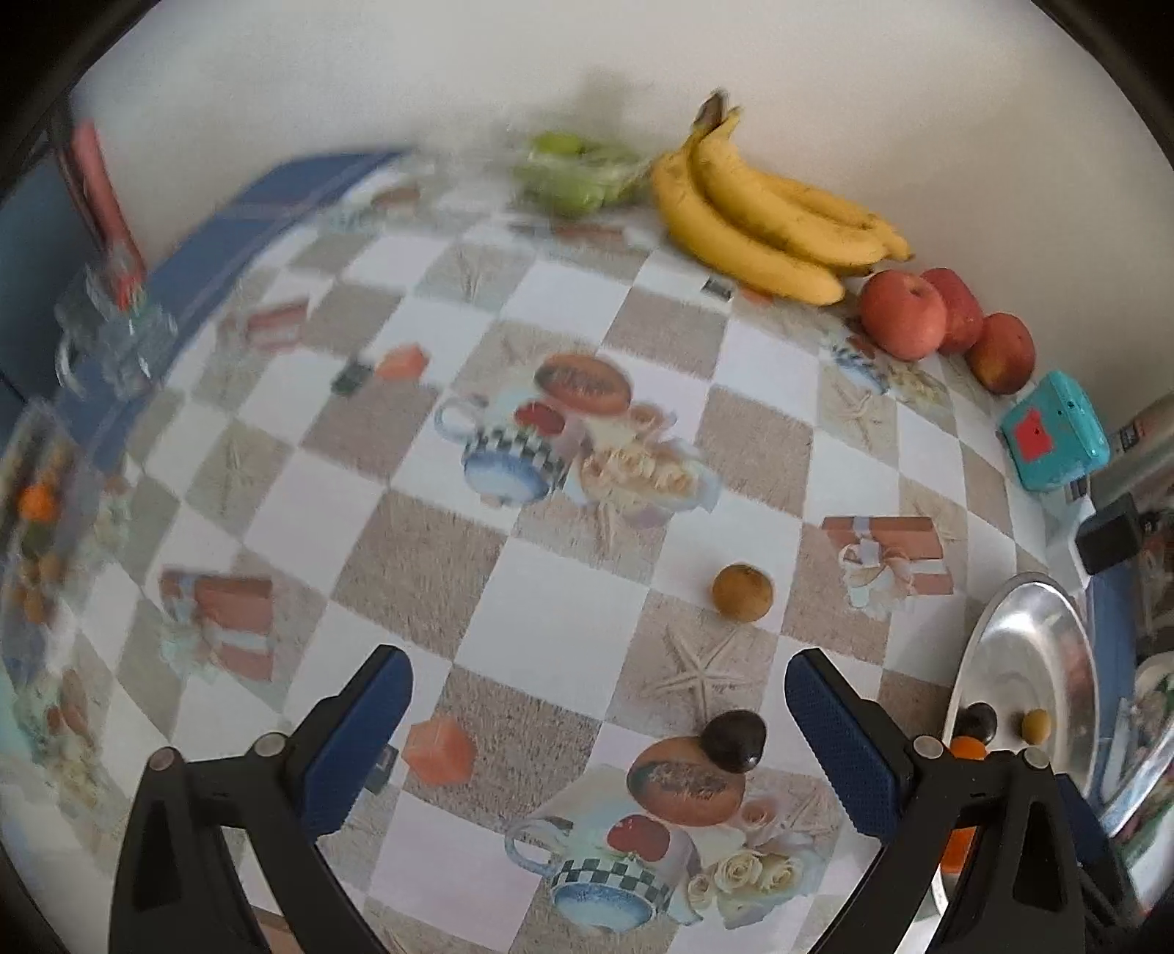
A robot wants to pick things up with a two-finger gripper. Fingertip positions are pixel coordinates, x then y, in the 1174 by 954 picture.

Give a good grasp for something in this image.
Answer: [[712, 793], [743, 685]]

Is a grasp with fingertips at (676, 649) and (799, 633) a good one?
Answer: No

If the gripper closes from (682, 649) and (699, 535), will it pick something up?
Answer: No

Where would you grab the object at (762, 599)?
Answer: [[709, 551], [760, 645]]

